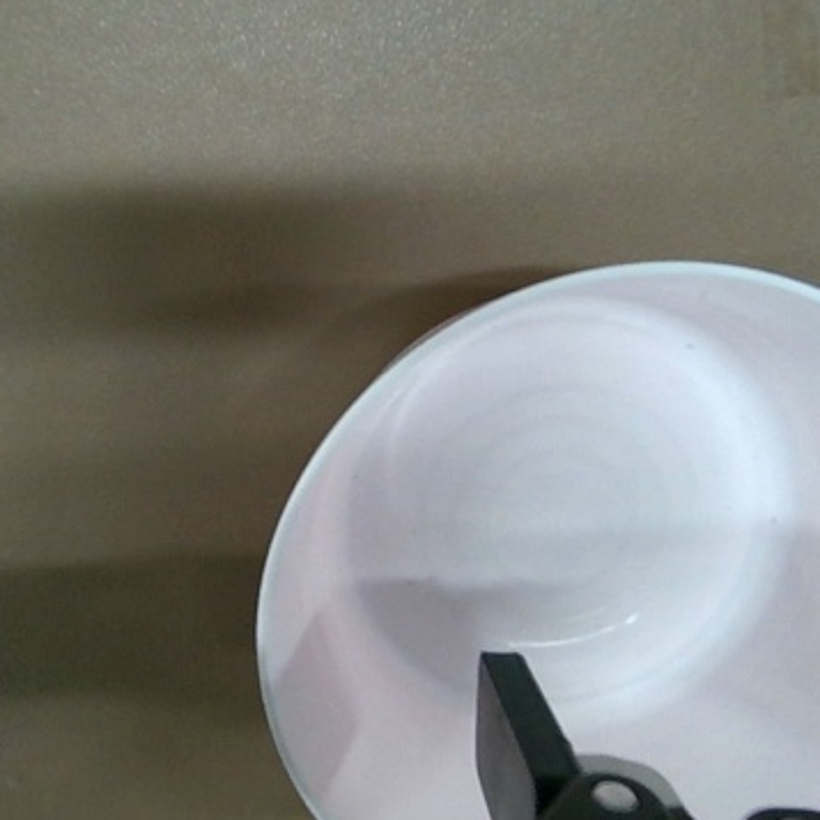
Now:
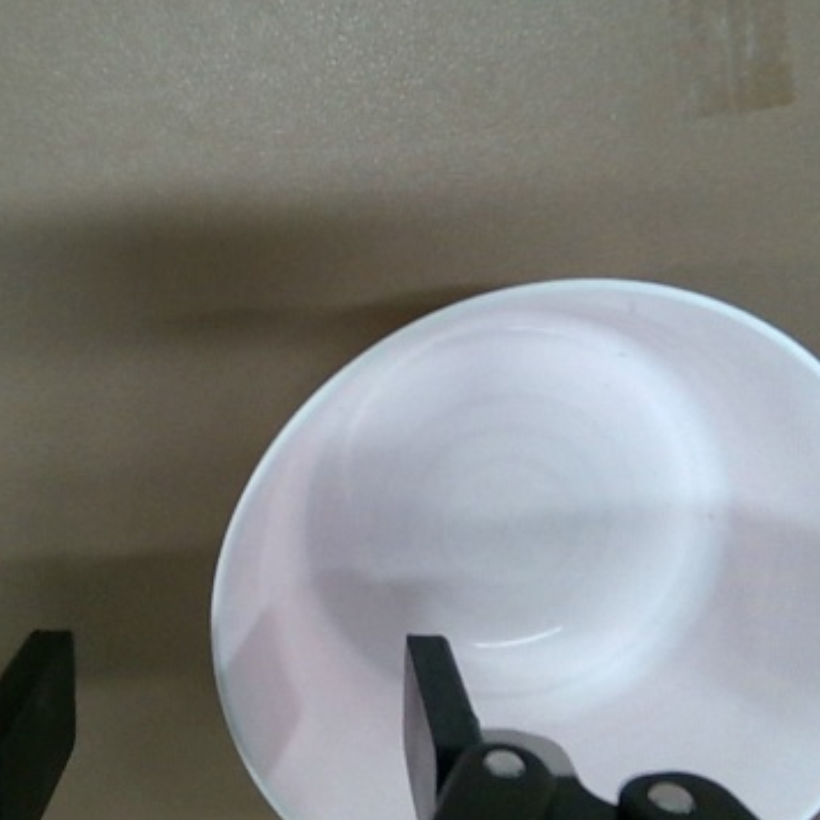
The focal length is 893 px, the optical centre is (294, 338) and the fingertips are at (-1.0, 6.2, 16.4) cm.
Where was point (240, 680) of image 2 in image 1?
[290, 696]
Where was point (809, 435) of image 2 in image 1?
out of view
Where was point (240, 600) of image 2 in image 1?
[286, 609]
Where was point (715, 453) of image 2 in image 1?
[784, 454]
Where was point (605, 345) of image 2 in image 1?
[672, 335]
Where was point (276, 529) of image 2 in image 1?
[320, 529]
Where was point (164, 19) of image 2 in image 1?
out of view
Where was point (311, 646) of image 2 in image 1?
[359, 654]
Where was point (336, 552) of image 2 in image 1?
[380, 550]
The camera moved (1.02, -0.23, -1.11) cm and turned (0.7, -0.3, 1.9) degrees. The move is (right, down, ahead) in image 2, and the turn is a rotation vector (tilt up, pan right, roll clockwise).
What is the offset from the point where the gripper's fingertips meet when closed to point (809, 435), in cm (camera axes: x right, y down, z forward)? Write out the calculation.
Same point in image 1: out of view, so can't triangulate
Estimated depth ~ 15.4 cm
Right of the camera = (x - centre x) * depth / focal length = (809 - 294) * 15.4 / 893 = 8.9 cm
Down from the camera = (y - centre y) * depth / focal length = (435 - 338) * 15.4 / 893 = 1.7 cm
Offset = (right, down, depth) - fingertips = (8.9, 1.7, 15.4) - (-1.0, 6.2, 16.4) = (9.9, -4.5, -1.0) cm
Would the fingertips close on that exact spot? no
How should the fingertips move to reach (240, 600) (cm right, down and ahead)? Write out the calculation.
Same point in image 1: (286, 609)
Lens distortion: small
Without the rotation = (286, 609) rotated by (-0.7, 0.3, -1.9) degrees = (300, 621)
Shift in x = 300 - 240 = 60 px
Pixels from centre = 300 - 294 = 6 px
Depth = (focal length * move right - pixels from centre * move ahead) / shift = (893 * 1.02 - 6 * (-1.11)) / 60 = (910.86 - (-6.66)) / 60 = 917.52 / 60 = 15.3 cm
Right of the camera = (x - centre x) * depth / focal length = (240 - 294) * 15.3 / 893 = -0.9 cm
Down from the camera = (y - centre y) * depth / focal length = (600 - 338) * 15.3 / 893 = 4.5 cm
Offset = (right, down, depth) - fingertips = (-0.9, 4.5, 15.3) - (-1.0, 6.2, 16.4) = (0.1, -1.7, -1.1) cm
Would the fingertips close on that exact spot? no
